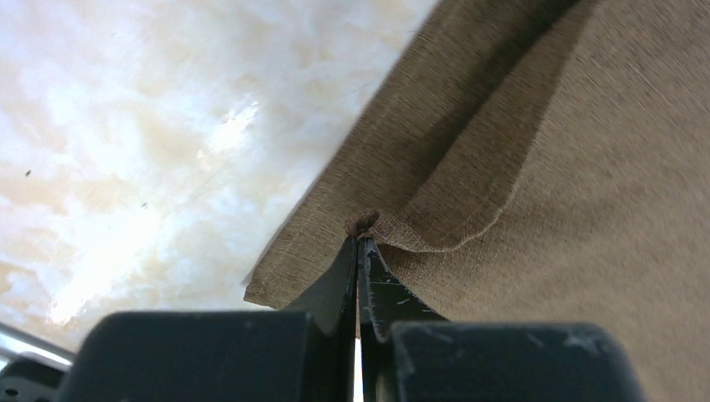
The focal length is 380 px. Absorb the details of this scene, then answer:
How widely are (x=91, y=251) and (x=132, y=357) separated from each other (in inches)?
7.35

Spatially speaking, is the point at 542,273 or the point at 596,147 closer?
the point at 596,147

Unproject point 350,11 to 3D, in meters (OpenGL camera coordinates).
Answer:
(-0.002, 0.072, -0.141)

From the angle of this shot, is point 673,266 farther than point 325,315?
Yes

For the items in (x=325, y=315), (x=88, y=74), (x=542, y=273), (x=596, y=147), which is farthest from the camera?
(x=542, y=273)

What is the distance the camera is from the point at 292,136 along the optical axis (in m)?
0.164

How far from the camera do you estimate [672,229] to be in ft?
0.649

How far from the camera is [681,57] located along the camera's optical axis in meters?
0.154

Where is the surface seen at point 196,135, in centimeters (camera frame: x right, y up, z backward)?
(-6.7, 2.8, -15.9)

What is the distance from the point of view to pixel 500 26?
15.0cm

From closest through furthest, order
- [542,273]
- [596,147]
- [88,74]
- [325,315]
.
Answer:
[325,315] → [88,74] → [596,147] → [542,273]

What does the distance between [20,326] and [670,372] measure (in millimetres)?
425

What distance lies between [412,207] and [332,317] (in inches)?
4.05

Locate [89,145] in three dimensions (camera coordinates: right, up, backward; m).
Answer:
(-0.110, 0.023, -0.156)

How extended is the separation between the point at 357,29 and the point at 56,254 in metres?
0.175

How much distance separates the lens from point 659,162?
6.95 inches

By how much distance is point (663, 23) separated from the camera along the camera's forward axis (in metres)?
0.147

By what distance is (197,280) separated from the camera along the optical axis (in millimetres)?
197

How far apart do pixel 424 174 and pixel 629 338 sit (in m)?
0.195

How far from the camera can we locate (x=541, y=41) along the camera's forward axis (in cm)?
14.9

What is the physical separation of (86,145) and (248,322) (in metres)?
0.163

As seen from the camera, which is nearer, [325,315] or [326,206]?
[325,315]

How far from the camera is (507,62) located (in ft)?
0.514
